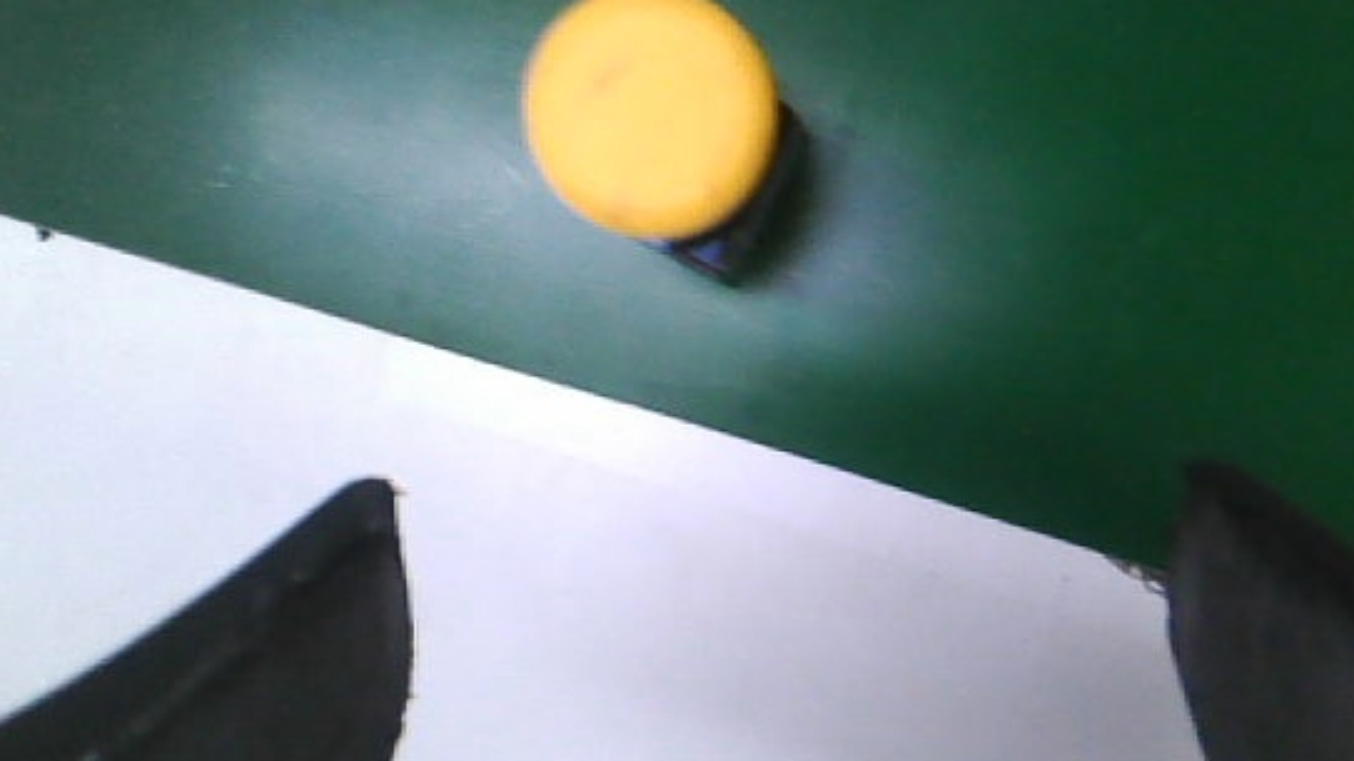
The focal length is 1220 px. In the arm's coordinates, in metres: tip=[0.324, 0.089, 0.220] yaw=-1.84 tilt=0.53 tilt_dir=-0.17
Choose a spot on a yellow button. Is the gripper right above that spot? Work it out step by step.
Yellow button: at (647, 91)
Going straight down, the gripper lands at: (857, 485)
Error right in the picture: about -0.024 m
Error up in the picture: about 0.060 m
Picture right, in the arm's axes = (cos(yaw), sin(yaw)) = (cos(-1.84), sin(-1.84)) = (-0.266, -0.964)
Picture up, in the arm's axes = (-sin(yaw), cos(yaw)) = (0.964, -0.266)
Move = error right * picture right + error up * picture up = -0.024 * (-0.266, -0.964) + 0.060 * (0.964, -0.266) = (0.064, 0.007) m
Goal = tip + move = (0.324, 0.089) + (0.064, 0.007) = (0.388, 0.096) m
Length of the move = sqrt(0.064^2 + 0.007^2) = 0.064 m
Lined up (within 0.02 m)? 0.064 >= 0.02, so no
